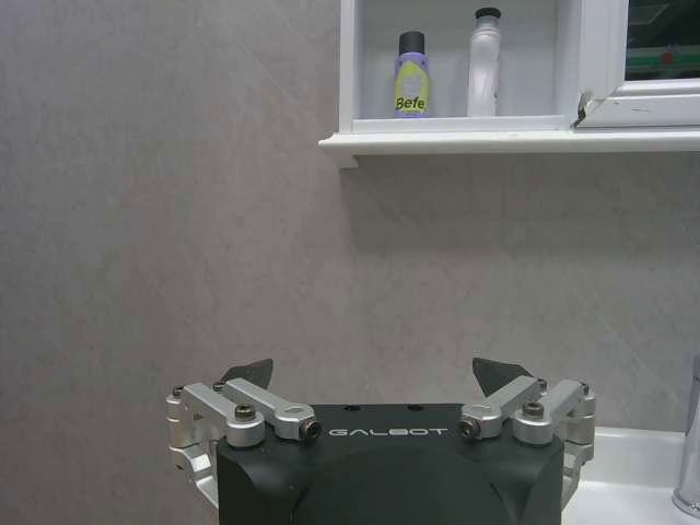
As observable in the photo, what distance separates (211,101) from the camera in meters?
0.660

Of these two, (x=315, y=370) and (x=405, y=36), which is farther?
(x=315, y=370)

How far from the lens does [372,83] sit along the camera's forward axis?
0.623 m

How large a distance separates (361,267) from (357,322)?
8.2 centimetres

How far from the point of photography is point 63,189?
0.701 m

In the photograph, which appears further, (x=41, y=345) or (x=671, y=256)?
(x=41, y=345)

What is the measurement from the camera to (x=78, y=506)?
730mm

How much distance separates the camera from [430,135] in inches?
19.77

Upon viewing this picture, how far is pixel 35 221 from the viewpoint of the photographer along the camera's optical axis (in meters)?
0.711

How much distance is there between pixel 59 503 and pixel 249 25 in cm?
85.2

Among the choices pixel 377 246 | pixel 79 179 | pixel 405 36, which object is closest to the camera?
pixel 405 36

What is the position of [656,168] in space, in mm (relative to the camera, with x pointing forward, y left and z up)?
(570, -411, 132)

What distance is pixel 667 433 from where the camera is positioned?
57.8cm

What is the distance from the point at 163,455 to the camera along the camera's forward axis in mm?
712

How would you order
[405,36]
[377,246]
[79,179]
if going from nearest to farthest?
[405,36]
[377,246]
[79,179]

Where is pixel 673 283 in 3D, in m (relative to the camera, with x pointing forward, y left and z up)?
(0.576, -0.437, -0.022)

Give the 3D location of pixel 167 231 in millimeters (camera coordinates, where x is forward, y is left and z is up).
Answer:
(681, 290, 58)

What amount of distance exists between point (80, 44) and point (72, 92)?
3.02 inches

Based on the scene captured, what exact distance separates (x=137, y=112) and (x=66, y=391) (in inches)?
18.84

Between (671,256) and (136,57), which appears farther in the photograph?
(136,57)

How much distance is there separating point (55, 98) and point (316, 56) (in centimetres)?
43.7

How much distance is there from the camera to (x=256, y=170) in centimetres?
65.5

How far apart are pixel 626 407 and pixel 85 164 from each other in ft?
2.945
